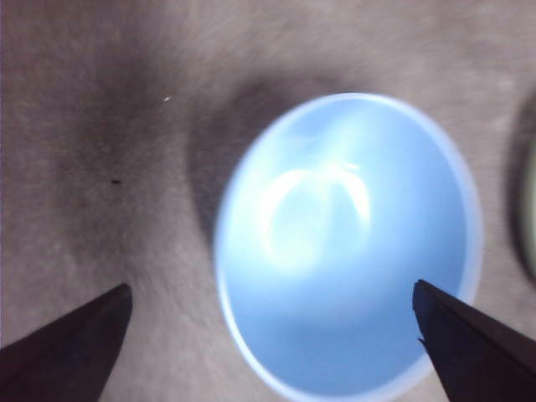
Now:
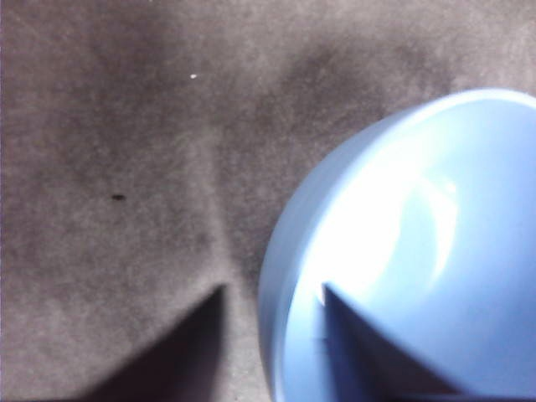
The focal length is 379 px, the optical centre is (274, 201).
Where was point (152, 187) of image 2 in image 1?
[140, 175]
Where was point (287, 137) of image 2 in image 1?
[237, 140]
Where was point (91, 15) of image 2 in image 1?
[98, 62]
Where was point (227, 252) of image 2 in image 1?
[196, 224]
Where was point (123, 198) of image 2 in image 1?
[119, 182]
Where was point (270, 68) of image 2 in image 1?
[221, 92]
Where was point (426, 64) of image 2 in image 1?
[339, 87]
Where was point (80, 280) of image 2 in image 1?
[89, 241]
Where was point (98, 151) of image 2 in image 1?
[102, 150]
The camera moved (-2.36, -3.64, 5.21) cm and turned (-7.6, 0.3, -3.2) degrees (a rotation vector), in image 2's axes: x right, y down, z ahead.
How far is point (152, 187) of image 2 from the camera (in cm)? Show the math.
Same point in image 1: (140, 175)
Lens distortion: small
Without the rotation = (140, 175) rotated by (7.6, -0.3, 3.2) degrees = (138, 116)
Parallax in y = 116 - 187 = -71 px
Pixels from centre = 116 - 201 = -85 px
Depth = (focal length · move down - pixels from centre · move ahead) / parallax = (379 · (-3.64) - (-85) · 5.21) / (-71) = (-1379.56 - (-442.85)) / (-71) = -936.71 / (-71) = 13.2 cm
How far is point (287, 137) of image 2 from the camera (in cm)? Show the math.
Same point in image 1: (237, 140)
Lens distortion: small
Without the rotation = (237, 140) rotated by (7.6, -0.3, 3.2) degrees = (239, 85)
Parallax in y = 85 - 137 = -52 px
Pixels from centre = 85 - 201 = -116 px
Depth = (focal length · move down - pixels from centre · move ahead) / parallax = (379 · (-3.64) - (-116) · 5.21) / (-52) = (-1379.56 - (-604.36)) / (-52) = -775.2 / (-52) = 14.9 cm
